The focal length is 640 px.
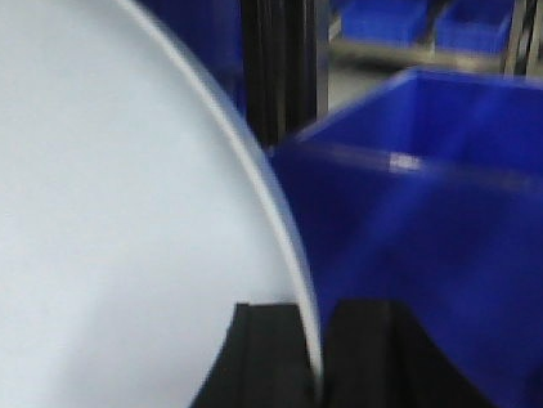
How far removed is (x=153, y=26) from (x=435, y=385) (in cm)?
8.5

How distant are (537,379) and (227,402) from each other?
49.5cm

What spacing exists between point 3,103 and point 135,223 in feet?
0.144

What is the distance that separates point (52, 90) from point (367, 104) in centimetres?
69.5

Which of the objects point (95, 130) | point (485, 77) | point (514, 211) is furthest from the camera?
point (485, 77)

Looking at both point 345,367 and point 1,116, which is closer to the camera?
point 345,367

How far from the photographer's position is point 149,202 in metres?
0.151

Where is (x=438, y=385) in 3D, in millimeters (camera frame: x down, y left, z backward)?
(25, -23, -89)

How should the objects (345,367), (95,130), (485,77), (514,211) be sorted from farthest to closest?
(485,77) > (514,211) > (95,130) > (345,367)

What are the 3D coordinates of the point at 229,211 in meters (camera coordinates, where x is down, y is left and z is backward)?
(0.002, 0.009, -0.144)

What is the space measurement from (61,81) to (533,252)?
42.4 cm

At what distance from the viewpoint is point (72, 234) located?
162 millimetres

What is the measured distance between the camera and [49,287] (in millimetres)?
167

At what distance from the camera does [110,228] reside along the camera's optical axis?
0.516 feet

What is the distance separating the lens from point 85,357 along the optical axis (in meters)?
0.167

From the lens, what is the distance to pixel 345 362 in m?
0.103

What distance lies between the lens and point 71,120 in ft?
0.504

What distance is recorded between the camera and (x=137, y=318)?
15.9 centimetres

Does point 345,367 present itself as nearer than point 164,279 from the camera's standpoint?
Yes

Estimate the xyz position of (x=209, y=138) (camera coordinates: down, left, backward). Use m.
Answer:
(-0.015, 0.014, -0.141)

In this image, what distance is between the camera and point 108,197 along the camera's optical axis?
155 millimetres

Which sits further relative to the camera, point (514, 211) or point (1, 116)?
point (514, 211)

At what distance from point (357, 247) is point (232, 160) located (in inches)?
17.16
